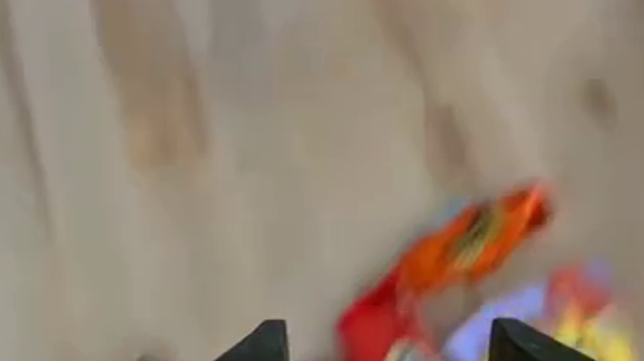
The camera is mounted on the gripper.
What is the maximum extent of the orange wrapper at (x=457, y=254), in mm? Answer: My estimate is 69 millimeters.
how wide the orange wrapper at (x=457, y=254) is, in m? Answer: About 0.026 meters, judging by the image.
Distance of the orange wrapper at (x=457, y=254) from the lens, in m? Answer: 0.235 meters or so.
